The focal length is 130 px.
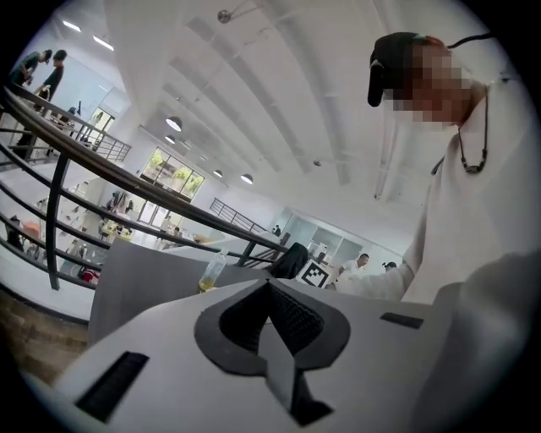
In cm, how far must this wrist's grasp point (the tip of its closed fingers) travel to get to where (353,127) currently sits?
306.3

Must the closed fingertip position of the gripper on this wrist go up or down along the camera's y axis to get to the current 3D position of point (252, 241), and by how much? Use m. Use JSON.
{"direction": "down", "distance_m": 0.168}

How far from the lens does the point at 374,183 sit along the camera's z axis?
2911mm

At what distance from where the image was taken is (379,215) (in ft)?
9.653

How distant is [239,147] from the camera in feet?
16.397

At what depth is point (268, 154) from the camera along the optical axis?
15.465 ft

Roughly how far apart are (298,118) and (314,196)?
102.21 inches

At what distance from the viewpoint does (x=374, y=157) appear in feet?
7.265

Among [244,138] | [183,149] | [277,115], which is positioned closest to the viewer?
[277,115]

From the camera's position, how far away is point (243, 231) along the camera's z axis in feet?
3.368

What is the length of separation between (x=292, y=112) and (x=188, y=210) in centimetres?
318.5

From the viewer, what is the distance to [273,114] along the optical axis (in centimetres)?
273.9

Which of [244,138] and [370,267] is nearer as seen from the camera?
[370,267]

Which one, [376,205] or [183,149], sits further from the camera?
[183,149]

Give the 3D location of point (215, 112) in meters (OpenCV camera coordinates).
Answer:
(-1.739, -3.442, 3.318)

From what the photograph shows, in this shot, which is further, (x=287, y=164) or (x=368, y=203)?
(x=287, y=164)

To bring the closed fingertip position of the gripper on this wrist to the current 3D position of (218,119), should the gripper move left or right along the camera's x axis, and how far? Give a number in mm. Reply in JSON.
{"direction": "left", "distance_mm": 1776}

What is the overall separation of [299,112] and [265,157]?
2.530 meters

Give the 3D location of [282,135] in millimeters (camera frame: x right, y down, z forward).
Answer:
(383, -2265, 3204)

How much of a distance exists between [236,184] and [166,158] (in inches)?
156.68

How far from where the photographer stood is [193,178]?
20.907 feet

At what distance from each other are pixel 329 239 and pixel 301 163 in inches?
124.03

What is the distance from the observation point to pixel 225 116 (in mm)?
3418

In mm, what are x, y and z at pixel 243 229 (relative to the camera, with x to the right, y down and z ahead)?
(-208, 107, 1038)

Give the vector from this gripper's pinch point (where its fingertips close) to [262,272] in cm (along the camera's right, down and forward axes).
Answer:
(-6.9, 46.8, 101.7)

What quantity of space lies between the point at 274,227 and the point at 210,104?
16.449ft

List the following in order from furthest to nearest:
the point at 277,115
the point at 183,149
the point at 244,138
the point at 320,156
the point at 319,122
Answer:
the point at 183,149, the point at 244,138, the point at 320,156, the point at 277,115, the point at 319,122
